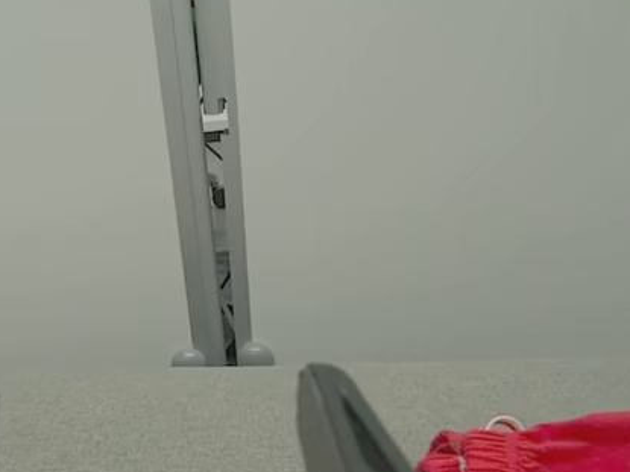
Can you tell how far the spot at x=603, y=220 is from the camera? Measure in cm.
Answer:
~78.4cm.
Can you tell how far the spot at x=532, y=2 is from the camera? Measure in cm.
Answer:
~71.9cm.
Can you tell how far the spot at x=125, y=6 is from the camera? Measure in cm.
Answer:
~68.9cm.
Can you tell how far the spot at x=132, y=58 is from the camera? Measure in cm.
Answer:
~70.3cm.
